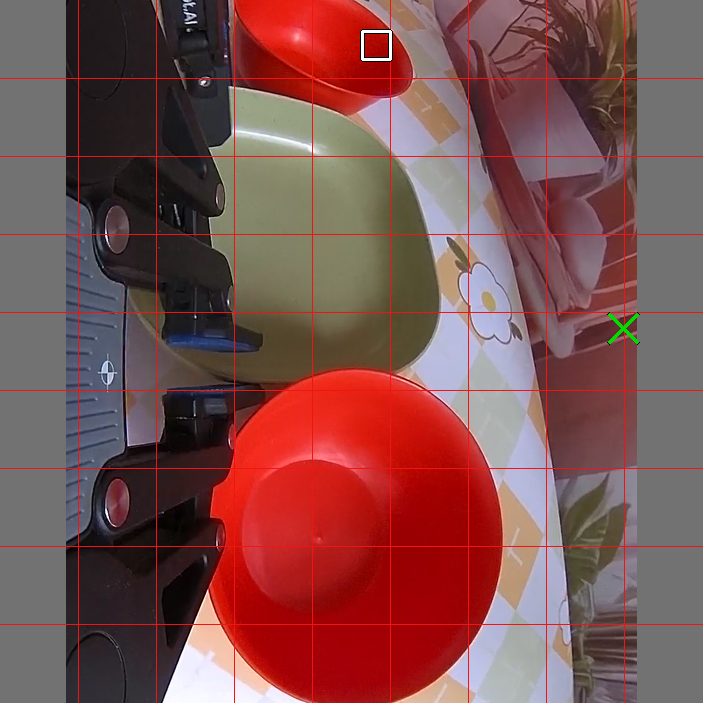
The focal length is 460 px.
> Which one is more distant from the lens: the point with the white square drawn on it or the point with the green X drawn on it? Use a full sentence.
Between the point with the white square drawn on it and the point with the green X drawn on it, the one lying at greater depth is the point with the green X drawn on it.
